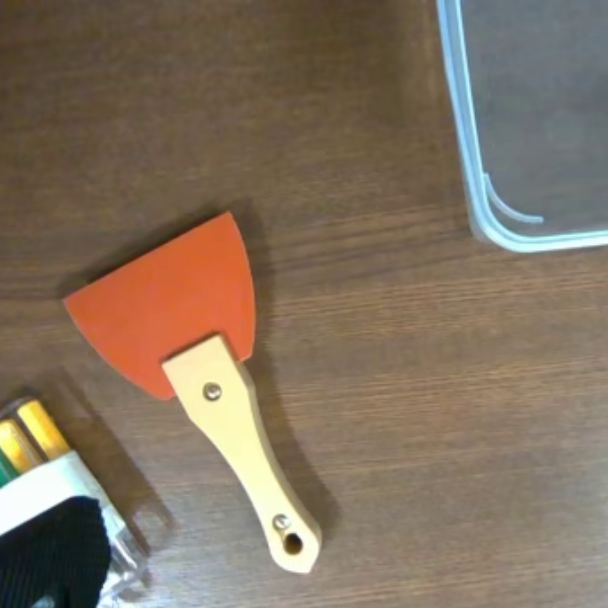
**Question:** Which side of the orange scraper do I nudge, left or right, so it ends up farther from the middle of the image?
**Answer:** Right

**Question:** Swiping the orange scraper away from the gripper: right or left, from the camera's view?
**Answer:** Left

